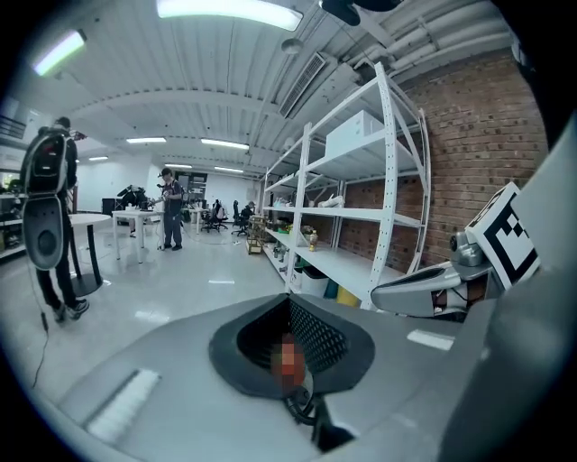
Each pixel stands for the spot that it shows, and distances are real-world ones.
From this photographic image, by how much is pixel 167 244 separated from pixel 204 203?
2869 mm

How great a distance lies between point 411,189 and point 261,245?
271.9 cm

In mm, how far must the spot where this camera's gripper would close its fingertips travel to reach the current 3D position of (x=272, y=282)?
1798

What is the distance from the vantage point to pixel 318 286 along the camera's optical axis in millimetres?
1075

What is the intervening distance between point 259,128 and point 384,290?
148.97 inches

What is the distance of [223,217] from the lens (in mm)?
4642

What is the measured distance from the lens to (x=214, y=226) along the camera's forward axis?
16.064 ft

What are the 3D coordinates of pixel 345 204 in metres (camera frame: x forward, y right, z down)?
(1.620, 0.720, -0.301)

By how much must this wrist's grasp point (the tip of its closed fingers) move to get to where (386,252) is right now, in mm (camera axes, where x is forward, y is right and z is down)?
(427, 437, 55)

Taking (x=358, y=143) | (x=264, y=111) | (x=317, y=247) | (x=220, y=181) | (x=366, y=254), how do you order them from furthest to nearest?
(x=220, y=181)
(x=264, y=111)
(x=317, y=247)
(x=366, y=254)
(x=358, y=143)

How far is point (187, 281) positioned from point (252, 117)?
325.2 cm

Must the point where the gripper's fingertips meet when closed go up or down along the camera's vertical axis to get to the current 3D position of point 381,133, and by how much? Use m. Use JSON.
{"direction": "up", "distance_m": 0.535}

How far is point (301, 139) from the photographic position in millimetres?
1446

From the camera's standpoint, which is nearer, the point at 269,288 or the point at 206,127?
the point at 269,288

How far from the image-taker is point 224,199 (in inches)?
200.38

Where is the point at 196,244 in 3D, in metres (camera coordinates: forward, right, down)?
(2.803, -2.145, 0.388)

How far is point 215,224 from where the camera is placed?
491.9 cm

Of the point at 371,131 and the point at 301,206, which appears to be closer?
the point at 371,131

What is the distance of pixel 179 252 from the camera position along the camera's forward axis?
7.228ft

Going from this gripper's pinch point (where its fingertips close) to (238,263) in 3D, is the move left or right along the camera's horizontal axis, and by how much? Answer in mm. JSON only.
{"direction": "left", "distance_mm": 867}

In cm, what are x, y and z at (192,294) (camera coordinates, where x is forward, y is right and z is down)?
(119.4, -102.4, 70.9)

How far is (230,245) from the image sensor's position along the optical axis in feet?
10.482

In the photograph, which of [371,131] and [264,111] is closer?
[371,131]

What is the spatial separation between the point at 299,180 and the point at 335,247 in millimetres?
915

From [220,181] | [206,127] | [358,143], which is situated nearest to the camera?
[358,143]

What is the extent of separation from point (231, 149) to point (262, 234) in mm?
3220

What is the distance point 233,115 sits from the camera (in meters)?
2.277
